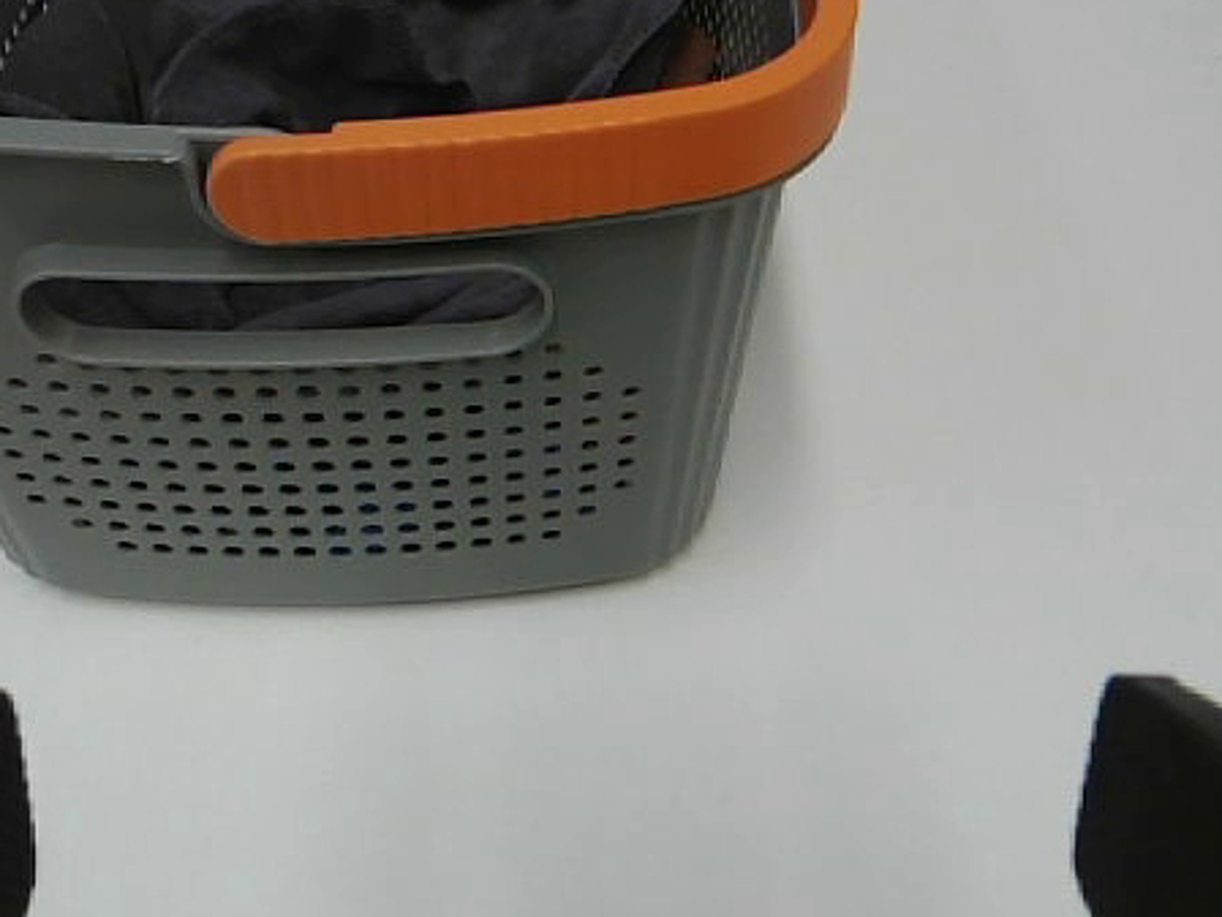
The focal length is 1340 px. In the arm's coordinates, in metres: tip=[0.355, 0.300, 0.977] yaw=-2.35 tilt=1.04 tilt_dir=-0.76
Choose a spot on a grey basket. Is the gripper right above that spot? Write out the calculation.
Grey basket: pixel (540, 450)
Where the gripper would land: below the picture
Error right in the picture ≈ -0.005 m
Error up in the picture ≈ 0.168 m
Picture right, in the arm's axes = (cos(yaw), sin(yaw)) = (cos(-2.35), sin(-2.35)) = (-0.703, -0.711)
Picture up, in the arm's axes = (-sin(yaw), cos(yaw)) = (0.711, -0.703)
Move = error right * picture right + error up * picture up = -0.005 * (-0.703, -0.711) + 0.168 * (0.711, -0.703) = (0.123, -0.115) m
New position = tip + move = (0.355, 0.300) + (0.123, -0.115) = (0.478, 0.185) m
Length of the move = sqrt(0.123^2 + (-0.115)^2) = 0.168 m
Lined up (within 0.02 m)? 0.168 >= 0.02, so no
